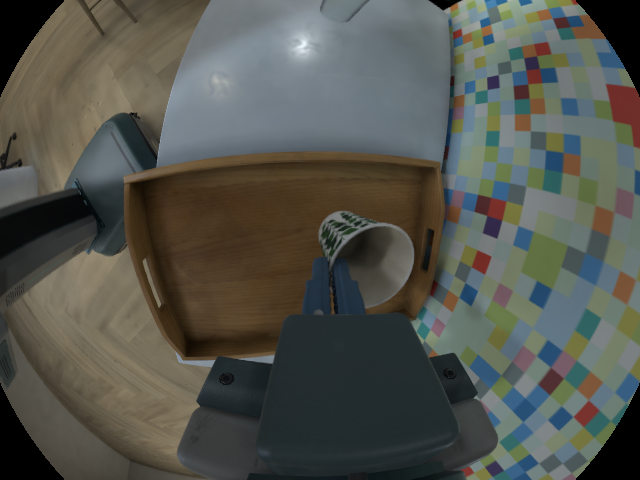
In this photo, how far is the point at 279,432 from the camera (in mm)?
20

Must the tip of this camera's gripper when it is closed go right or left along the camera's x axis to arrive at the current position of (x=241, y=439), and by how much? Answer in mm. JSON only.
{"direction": "left", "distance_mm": 26}

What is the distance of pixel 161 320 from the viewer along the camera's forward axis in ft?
0.754

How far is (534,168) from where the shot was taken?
17.2 centimetres

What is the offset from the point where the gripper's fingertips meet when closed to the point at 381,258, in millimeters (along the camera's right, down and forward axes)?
(54, -3, 40)

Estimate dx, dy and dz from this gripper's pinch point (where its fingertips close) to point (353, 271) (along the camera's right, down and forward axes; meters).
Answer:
(0.027, 0.012, 0.051)

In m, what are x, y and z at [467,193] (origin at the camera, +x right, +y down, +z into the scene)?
(0.255, -0.080, 0.298)

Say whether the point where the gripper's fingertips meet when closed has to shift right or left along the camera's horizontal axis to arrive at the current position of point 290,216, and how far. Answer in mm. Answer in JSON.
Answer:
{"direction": "left", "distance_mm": 49}

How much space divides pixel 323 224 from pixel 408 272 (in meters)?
0.099

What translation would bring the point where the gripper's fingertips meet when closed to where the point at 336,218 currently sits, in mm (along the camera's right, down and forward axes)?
(8, -42, 37)

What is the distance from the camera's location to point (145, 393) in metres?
1.118

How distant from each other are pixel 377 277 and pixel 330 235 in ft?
0.211

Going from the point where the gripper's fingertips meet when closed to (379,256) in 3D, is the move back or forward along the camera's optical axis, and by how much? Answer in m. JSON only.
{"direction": "forward", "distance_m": 0.044}

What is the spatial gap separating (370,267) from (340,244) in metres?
0.081

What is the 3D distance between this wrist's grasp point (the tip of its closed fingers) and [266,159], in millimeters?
144

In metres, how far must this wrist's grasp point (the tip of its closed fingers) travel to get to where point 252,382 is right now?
0.123

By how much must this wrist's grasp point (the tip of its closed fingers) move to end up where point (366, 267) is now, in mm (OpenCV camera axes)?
(41, 7, 50)

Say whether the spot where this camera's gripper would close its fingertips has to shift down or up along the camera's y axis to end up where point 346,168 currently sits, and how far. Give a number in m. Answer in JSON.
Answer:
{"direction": "up", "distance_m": 0.123}

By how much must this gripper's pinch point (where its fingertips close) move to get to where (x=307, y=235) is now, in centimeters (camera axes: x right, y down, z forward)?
(-2.6, -2.8, 13.7)

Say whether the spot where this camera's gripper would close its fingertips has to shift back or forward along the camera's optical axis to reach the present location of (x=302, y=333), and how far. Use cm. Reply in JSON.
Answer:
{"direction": "back", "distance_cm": 12.6}
